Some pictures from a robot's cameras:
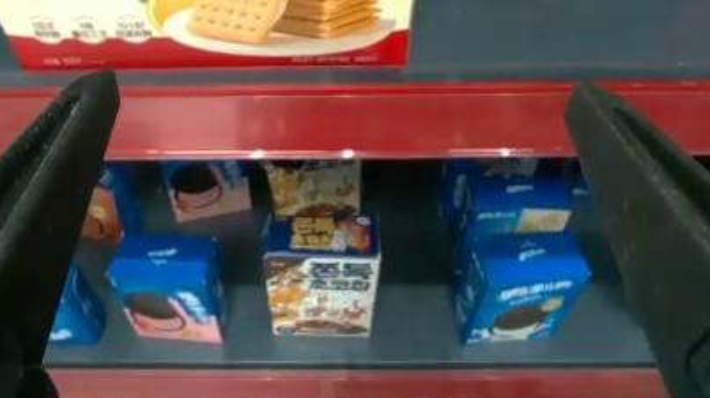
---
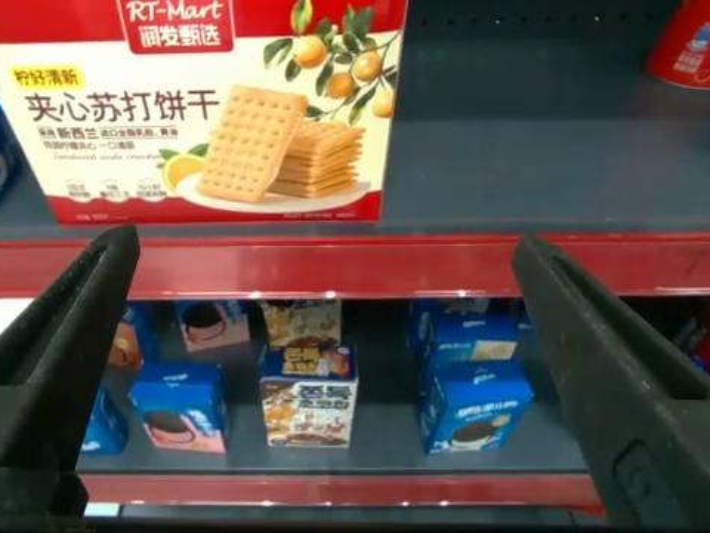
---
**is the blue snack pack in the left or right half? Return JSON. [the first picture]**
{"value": "right"}

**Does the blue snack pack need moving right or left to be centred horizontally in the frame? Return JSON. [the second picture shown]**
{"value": "left"}

